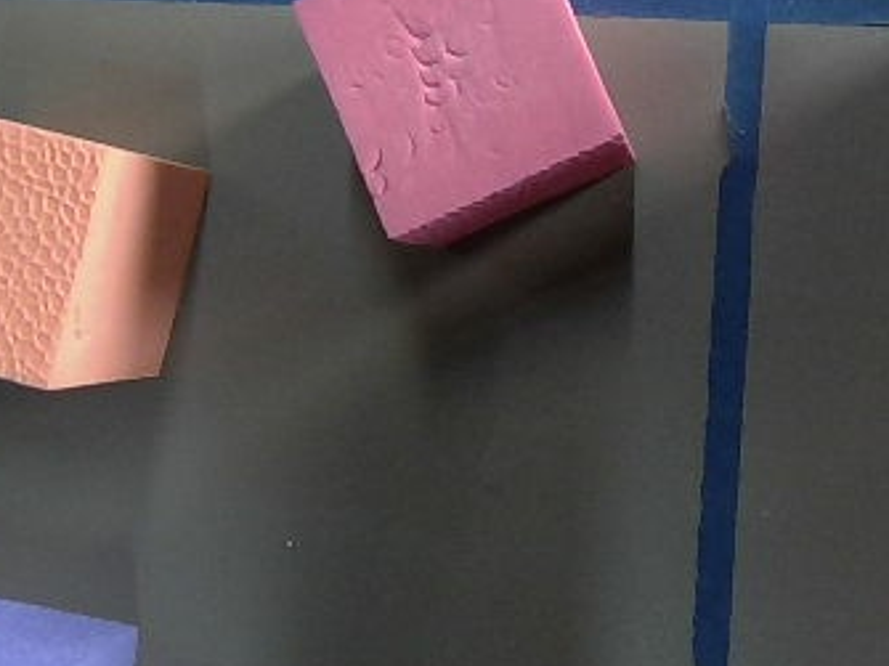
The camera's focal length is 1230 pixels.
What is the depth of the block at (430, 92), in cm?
28.8
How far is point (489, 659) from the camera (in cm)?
33.9
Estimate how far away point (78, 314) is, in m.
0.296
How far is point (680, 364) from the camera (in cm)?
33.5
